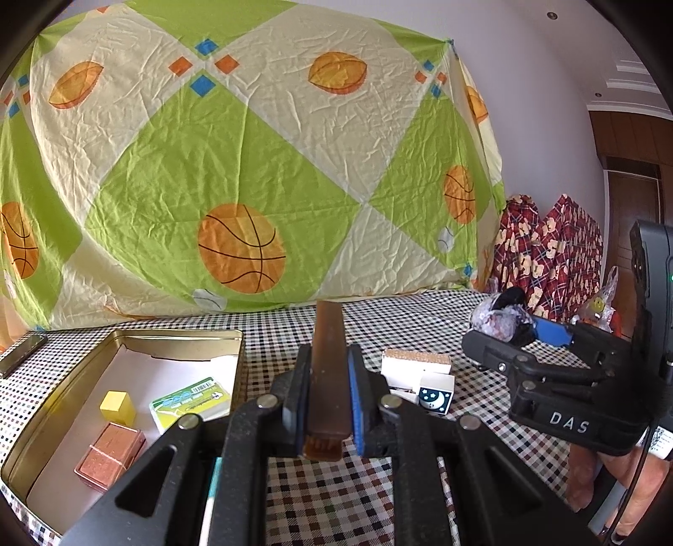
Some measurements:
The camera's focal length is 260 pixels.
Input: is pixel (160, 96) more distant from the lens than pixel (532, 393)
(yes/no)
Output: Yes
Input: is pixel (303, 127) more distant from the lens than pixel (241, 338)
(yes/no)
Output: Yes
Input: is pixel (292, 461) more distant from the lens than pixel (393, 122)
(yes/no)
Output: No
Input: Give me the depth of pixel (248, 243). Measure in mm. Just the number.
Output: 418
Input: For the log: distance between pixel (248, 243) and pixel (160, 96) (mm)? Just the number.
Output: 330
